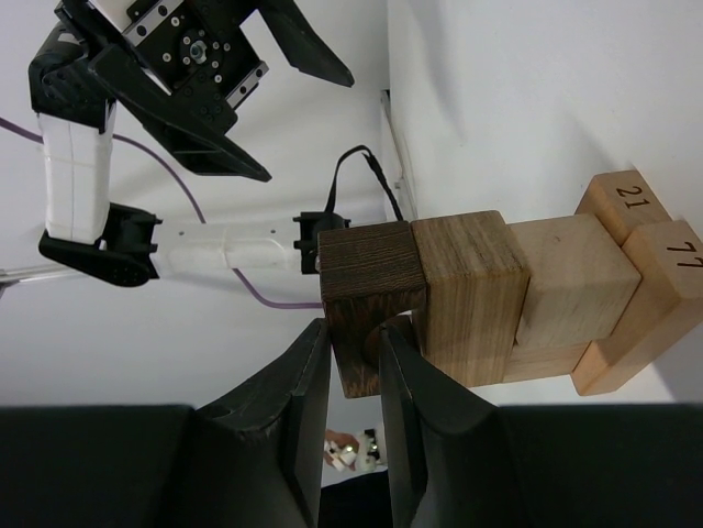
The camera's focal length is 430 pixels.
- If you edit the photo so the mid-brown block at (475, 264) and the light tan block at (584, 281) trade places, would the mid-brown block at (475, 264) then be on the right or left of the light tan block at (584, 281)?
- Right.
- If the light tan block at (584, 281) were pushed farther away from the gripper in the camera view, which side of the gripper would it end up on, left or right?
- Right.
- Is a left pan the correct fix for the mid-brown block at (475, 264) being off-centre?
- No.
